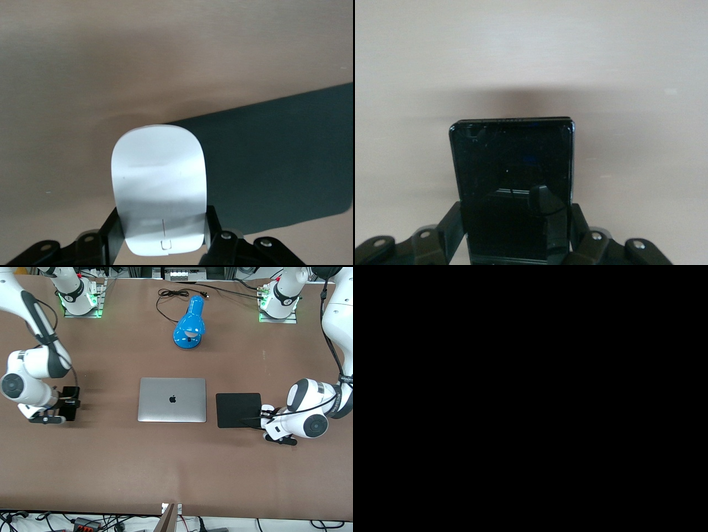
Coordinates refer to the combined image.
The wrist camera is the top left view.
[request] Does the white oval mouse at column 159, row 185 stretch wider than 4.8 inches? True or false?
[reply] False.
